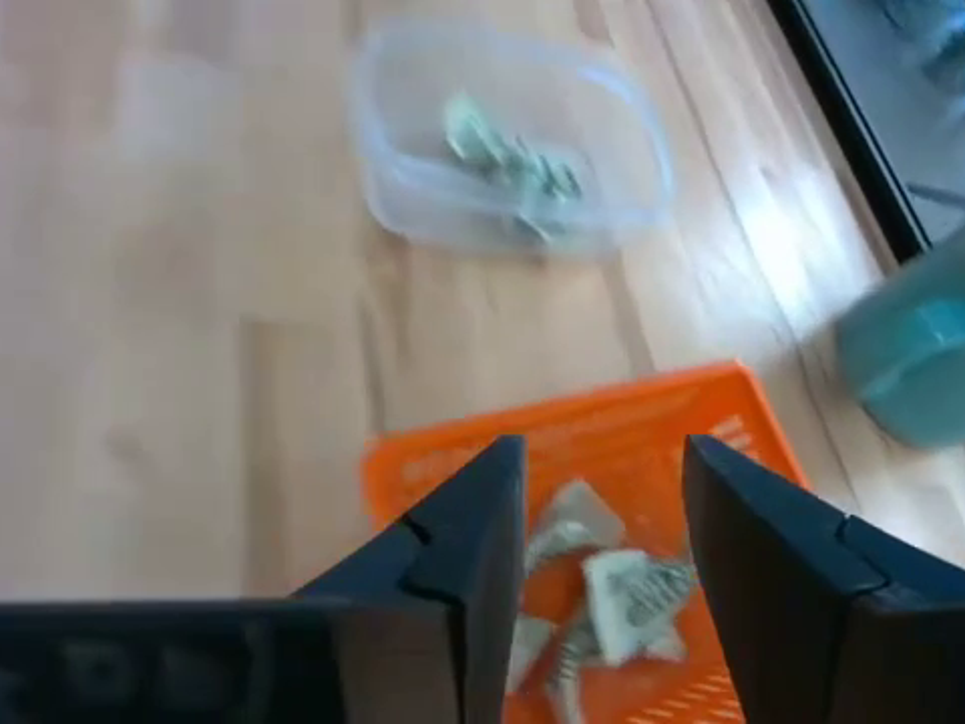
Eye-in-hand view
Should a rope on the handle be pulled rightwards to centre it in the frame? -> no
If I flick the handle sideways toward whichever left-or-right border of the image is closest, does it go right or left? -> right
